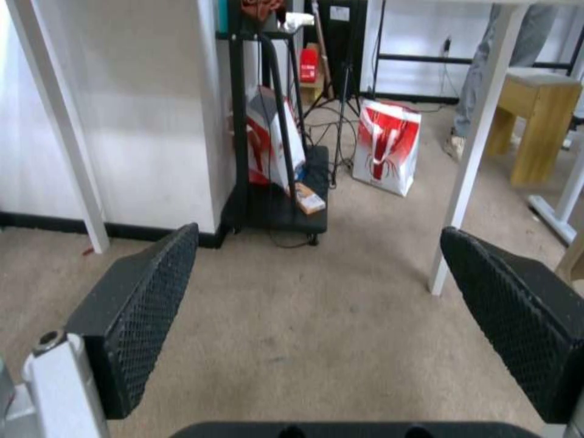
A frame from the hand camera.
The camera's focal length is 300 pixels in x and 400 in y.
- Give me the range from the camera to pixel [243, 129].
- 1.060 m
- Give me the range from the camera to pixel [233, 368].
- 0.772 m
- Give me the range from the camera to pixel [232, 225].
- 1.158 m
- Give me the range from the camera to pixel [483, 264].
- 0.095 m
